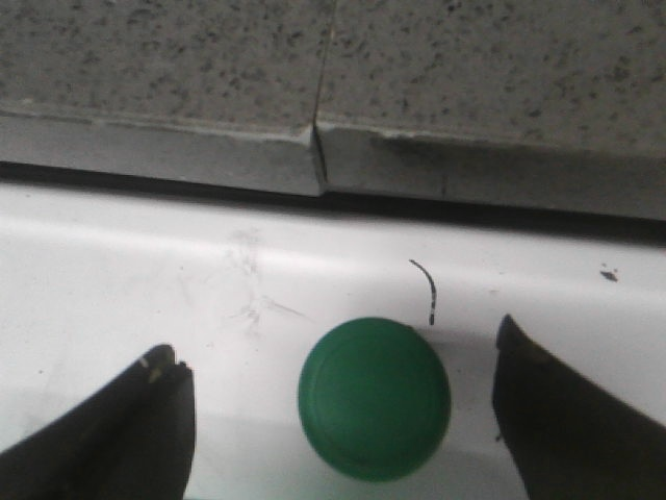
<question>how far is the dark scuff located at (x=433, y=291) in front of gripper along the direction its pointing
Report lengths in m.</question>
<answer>0.096 m</answer>
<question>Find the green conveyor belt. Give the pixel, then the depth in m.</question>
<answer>I can't spot any green conveyor belt.</answer>
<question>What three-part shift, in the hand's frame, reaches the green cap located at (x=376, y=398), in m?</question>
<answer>right by 0.009 m, down by 0.013 m, forward by 0.010 m</answer>
